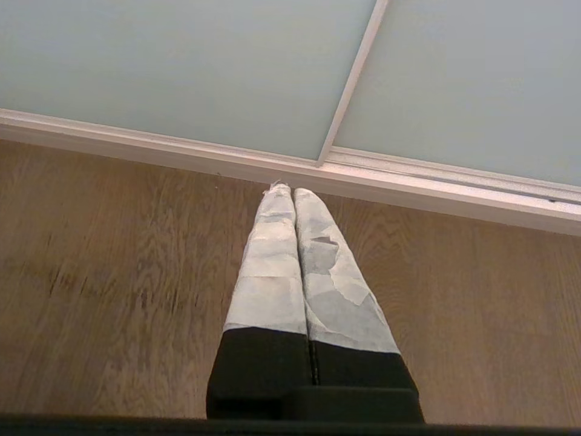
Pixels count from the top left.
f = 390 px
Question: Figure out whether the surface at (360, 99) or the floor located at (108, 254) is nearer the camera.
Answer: the surface at (360, 99)

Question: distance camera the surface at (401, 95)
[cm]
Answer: 60.2 cm

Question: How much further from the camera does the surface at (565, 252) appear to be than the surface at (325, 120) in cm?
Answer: 22.7 cm

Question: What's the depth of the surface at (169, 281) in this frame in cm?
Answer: 72.6 cm

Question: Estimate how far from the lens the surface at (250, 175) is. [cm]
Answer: 82.8 cm

